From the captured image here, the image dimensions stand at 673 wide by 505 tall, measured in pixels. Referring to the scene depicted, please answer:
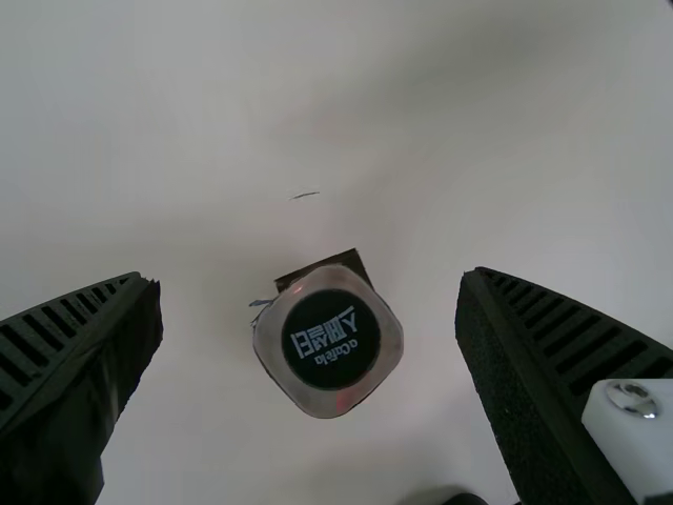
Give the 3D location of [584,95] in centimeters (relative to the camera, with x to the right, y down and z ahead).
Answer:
(22.8, -13.9, 37.4)

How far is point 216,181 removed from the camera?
0.343 meters

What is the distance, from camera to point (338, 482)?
0.981 feet

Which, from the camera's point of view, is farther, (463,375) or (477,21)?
(477,21)

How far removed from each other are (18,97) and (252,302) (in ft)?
0.893

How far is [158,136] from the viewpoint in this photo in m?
0.349

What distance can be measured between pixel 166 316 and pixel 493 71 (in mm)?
356

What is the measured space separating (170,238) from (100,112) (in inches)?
5.17

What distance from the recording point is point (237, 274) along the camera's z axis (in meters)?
0.328

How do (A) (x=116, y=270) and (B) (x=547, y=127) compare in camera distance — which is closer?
(A) (x=116, y=270)

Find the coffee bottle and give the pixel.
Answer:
(329,338)

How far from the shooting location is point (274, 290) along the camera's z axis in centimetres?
32.6

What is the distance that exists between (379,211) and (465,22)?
20.6cm

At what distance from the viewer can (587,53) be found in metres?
0.383

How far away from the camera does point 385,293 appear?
1.081 ft

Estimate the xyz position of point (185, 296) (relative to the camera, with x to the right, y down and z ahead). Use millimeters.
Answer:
(-119, 39, 322)

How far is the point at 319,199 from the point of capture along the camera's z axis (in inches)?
13.52

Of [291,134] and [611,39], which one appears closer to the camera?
[291,134]
